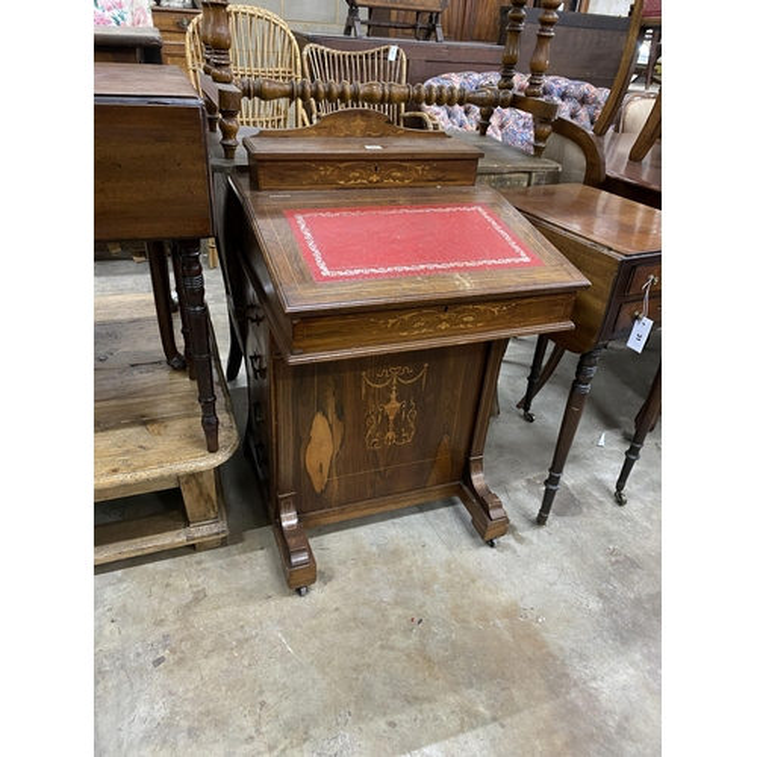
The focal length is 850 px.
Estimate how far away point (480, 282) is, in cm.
135.5
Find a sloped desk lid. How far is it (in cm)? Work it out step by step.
Pixel: (404, 268)
Edges: (244, 259), (586, 280)
Size in the image = sqrt((586 - 244)^2 + (280 - 259)^2) = 343 px
Actual size ≈ 55.7 cm
Distance from the camera = focal length * actual size / size in the image = 850 * 55.7 / 343 = 138.0 cm
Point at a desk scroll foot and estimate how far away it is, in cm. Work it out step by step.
Pixel: (294, 547)
Edges: (282, 497), (303, 592)
Size in the image = sqrt((303 - 282)^2 + (592 - 497)^2) = 97 px
Actual size ≈ 18.7 cm
Distance from the camera = focal length * actual size / size in the image = 850 * 18.7 / 97 = 163.9 cm
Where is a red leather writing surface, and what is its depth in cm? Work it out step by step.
Pixel: (406, 242)
Edges: (297, 239), (539, 261)
Size in the image = sqrt((539 - 297)^2 + (261 - 239)^2) = 243 px
Actual size ≈ 40.5 cm
Distance from the camera = focal length * actual size / size in the image = 850 * 40.5 / 243 = 141.7 cm
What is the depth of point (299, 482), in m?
1.67
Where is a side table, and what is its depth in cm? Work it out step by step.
Pixel: (158, 199)
Edges: (130, 65), (212, 450)
Size in the image = sqrt((212 - 130)^2 + (450 - 65)^2) = 394 px
Actual size ≈ 59.4 cm
Distance from the camera = focal length * actual size / size in the image = 850 * 59.4 / 394 = 128.1 cm
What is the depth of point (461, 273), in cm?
136.3
